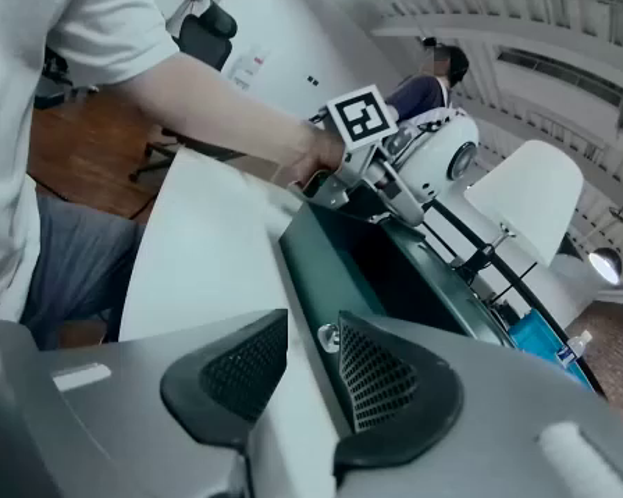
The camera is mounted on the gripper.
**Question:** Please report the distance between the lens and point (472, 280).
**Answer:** 37.5 centimeters

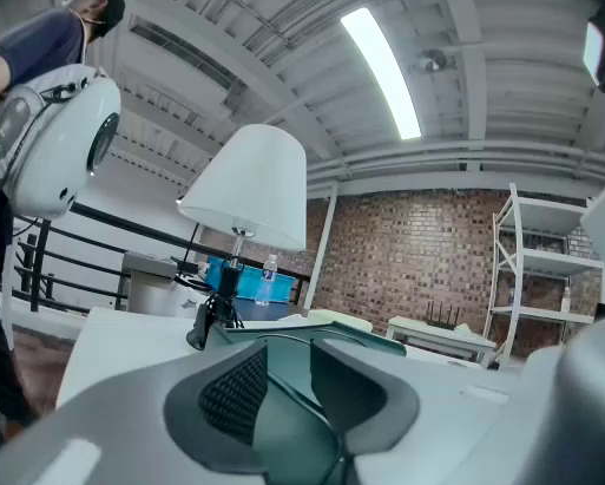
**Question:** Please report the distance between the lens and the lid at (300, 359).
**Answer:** 15.0 centimeters

